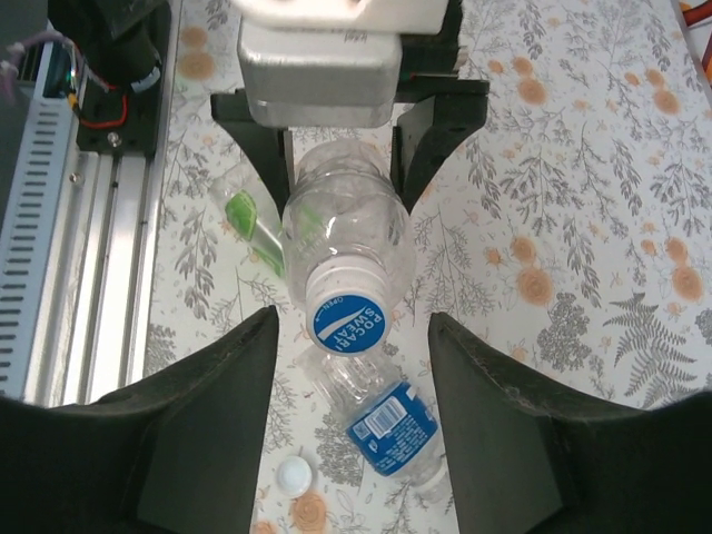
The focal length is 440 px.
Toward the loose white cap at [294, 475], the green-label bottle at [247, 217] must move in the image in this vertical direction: down.
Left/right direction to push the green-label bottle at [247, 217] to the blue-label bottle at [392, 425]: right.
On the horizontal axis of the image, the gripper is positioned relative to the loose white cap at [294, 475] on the right.
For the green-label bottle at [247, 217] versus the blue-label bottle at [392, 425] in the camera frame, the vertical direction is up.
